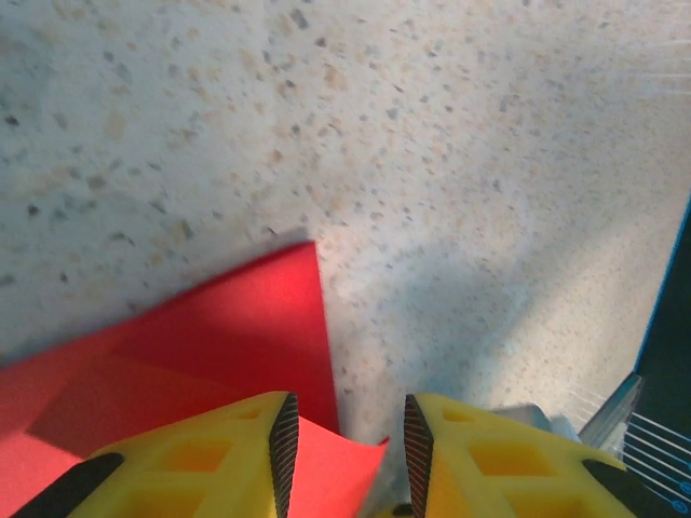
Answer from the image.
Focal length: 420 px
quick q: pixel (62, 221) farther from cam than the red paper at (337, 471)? No
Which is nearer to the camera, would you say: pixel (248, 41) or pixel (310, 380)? Pixel (248, 41)
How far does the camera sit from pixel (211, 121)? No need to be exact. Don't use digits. Nine centimetres
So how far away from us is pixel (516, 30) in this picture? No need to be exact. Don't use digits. Sixteen centimetres
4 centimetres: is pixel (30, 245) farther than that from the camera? Yes
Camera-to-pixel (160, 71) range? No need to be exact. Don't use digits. Eight centimetres
